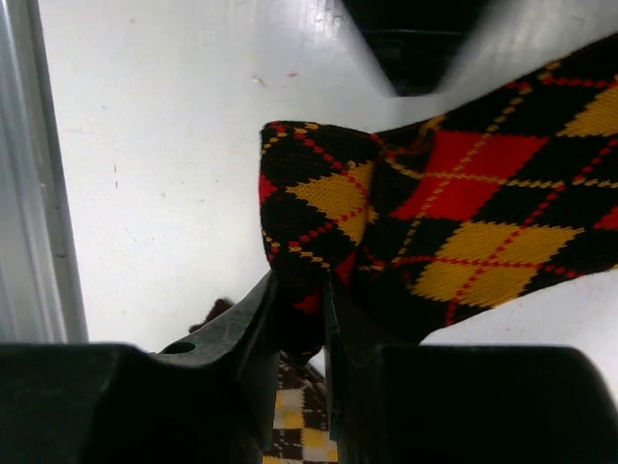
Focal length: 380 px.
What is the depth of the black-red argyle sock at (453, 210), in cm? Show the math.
Physical size ≈ 7.8 cm
Opposite edges: (430, 118), (480, 312)
Size in pixels = sqrt((480 - 430)^2 + (312 - 118)^2) = 200 px
Distance = focal length * physical size / size in pixels = 380 * 7.8 / 200 = 14.8 cm
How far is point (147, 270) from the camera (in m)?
0.199
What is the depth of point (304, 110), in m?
0.153
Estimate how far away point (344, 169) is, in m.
0.124
